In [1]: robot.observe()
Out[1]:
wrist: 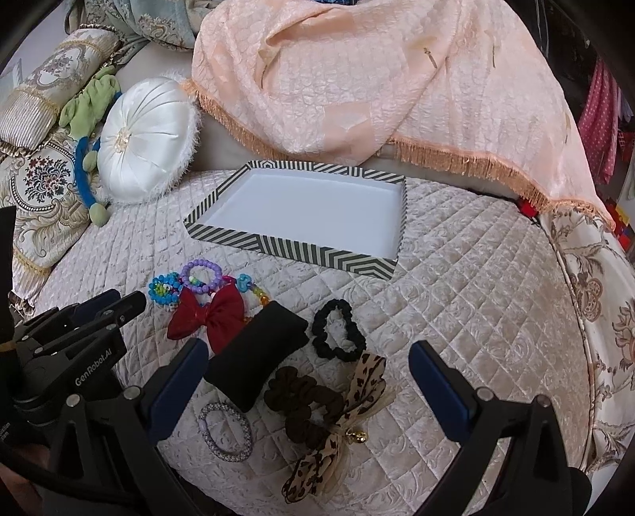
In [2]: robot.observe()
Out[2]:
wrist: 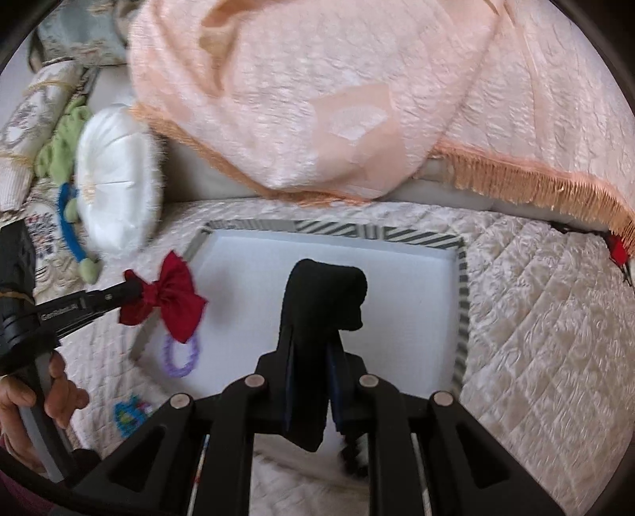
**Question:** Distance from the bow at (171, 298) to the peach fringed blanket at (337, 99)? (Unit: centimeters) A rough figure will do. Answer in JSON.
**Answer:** {"answer_cm": 27}

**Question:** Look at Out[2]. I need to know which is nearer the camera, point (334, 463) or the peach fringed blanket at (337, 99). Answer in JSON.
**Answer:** {"answer": "point (334, 463)"}

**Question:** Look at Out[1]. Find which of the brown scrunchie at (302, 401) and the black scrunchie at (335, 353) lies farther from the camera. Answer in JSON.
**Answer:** {"answer": "black scrunchie"}

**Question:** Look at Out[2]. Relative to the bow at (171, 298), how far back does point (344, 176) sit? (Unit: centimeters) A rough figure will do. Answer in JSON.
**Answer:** {"answer_cm": 7}

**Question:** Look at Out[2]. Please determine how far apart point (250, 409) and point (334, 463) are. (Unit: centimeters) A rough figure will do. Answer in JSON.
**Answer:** {"answer_cm": 15}

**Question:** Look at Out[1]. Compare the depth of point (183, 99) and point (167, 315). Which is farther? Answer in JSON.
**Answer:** {"answer": "point (183, 99)"}

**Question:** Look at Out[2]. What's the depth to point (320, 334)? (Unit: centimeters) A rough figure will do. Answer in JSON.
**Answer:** {"answer_cm": 11}

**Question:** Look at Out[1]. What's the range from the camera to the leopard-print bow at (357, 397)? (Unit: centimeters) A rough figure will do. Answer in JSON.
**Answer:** {"answer_cm": 18}

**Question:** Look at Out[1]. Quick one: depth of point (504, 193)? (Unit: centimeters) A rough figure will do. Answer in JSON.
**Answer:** {"answer_cm": 42}

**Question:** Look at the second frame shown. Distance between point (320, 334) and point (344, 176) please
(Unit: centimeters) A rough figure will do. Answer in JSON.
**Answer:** {"answer_cm": 21}

